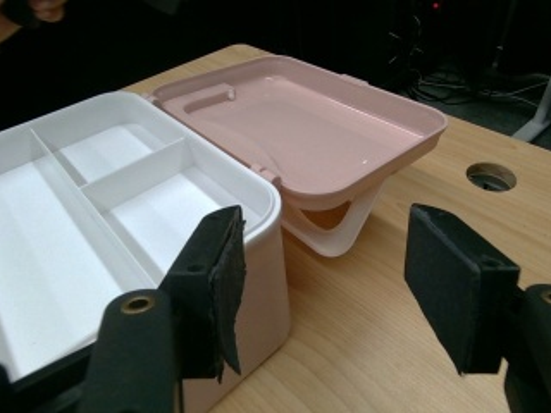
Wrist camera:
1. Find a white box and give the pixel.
(61, 224)
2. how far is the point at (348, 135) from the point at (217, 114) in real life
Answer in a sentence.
As the crow flies, the point at (217, 114) to the point at (348, 135) is 12.1 cm.
